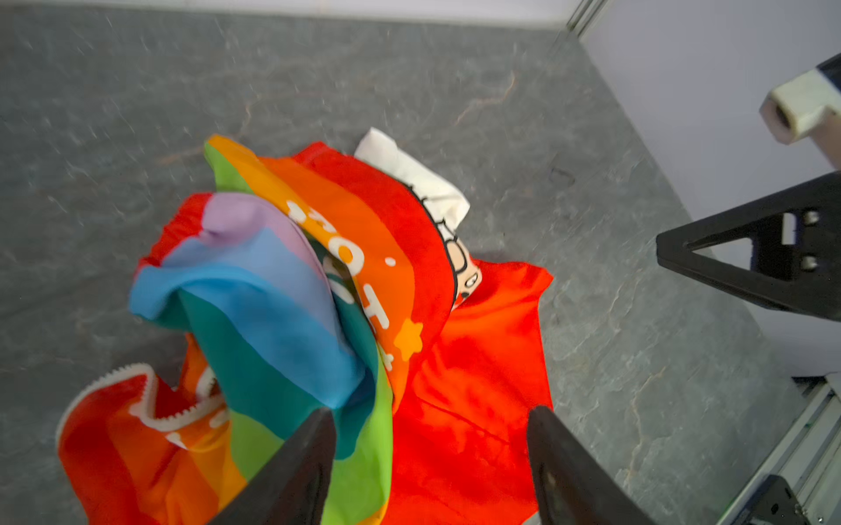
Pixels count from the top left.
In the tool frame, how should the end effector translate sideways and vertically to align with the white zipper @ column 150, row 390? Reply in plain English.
The in-plane displacement from the gripper axis to the white zipper @ column 150, row 390 amounts to 17.1 centimeters to the left and 6.4 centimeters down.
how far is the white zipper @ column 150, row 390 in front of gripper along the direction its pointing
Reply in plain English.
The forward offset of the white zipper @ column 150, row 390 from the gripper's fingertips along the gripper's axis is 7.1 centimeters.
